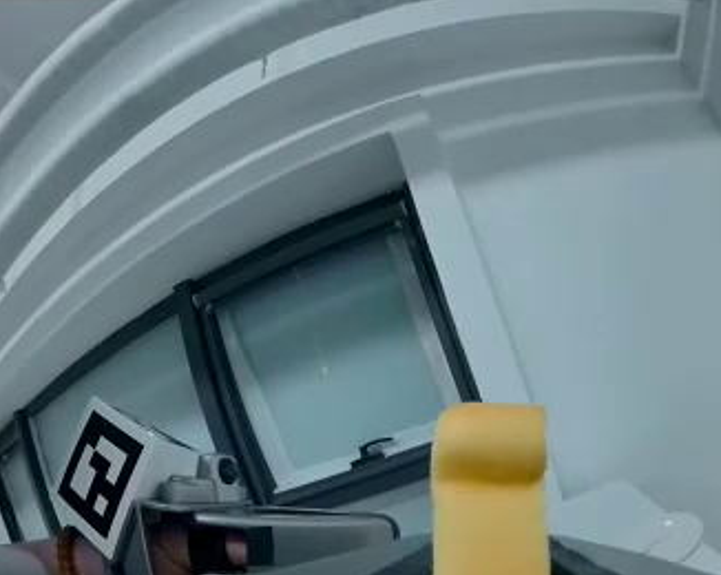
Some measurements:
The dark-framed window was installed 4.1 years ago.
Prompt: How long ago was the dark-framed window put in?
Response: 4.1 years ago

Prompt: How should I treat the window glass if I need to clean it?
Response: Wipe it gently with a soft cloth and avoid pressing hard on the pane.

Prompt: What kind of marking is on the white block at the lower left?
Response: It has a blocky black-and-white square code printed on it.

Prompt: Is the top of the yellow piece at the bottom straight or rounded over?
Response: Its top end is rounded over, like a thick curl.

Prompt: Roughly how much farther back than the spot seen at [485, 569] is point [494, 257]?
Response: 73.8 centimetres

